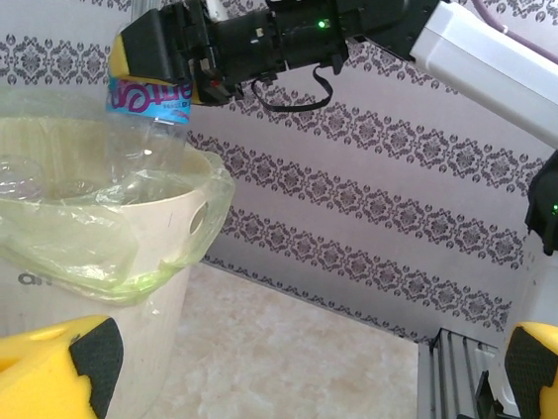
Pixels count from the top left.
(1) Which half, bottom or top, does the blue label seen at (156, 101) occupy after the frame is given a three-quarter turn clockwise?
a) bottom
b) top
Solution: a
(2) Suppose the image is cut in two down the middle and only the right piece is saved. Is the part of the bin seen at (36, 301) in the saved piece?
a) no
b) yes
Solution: a
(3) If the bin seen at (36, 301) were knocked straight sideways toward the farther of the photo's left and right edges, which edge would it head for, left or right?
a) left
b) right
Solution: b
